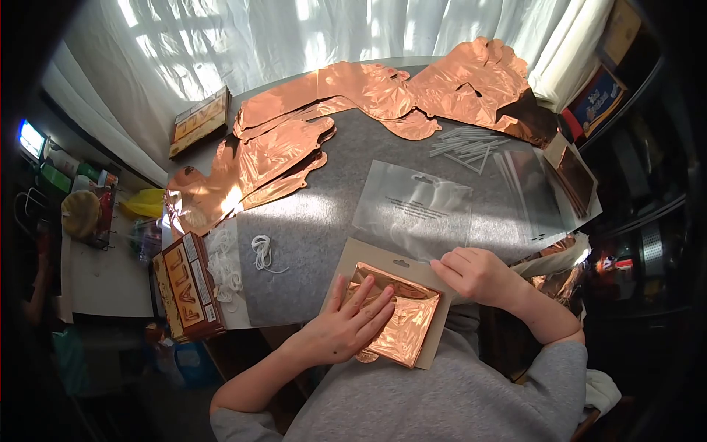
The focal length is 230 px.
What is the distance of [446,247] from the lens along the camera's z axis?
0.366m

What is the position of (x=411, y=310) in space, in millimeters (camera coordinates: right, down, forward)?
(79, 139, 316)

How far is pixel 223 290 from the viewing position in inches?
14.06

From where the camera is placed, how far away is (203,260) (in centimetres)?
37.0

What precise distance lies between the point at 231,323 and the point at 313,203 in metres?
0.282

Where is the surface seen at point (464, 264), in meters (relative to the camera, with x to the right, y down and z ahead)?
(0.144, 0.064, 0.284)

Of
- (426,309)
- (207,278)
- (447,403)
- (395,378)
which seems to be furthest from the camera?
(207,278)

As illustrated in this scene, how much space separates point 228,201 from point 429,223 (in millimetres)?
392

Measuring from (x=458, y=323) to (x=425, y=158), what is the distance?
0.414 m

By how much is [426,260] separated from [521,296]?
174 mm

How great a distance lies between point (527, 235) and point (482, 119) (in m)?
0.281

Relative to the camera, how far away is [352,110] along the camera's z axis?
0.455 m

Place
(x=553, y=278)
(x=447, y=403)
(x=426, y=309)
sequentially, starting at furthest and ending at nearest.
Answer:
1. (x=553, y=278)
2. (x=426, y=309)
3. (x=447, y=403)

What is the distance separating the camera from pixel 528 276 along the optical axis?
1.901 feet

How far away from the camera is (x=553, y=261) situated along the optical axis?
56.3 cm

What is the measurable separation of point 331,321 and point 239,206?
0.280 meters

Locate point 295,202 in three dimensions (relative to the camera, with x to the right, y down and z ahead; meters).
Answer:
(-0.117, -0.030, 0.399)

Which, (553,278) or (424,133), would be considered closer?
(424,133)

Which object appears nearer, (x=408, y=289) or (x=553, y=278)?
(x=408, y=289)

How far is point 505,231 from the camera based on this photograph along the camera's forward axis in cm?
36.9

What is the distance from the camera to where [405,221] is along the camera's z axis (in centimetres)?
38.2

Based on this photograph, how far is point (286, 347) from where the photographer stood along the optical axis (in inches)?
11.26

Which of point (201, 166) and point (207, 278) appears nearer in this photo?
point (207, 278)
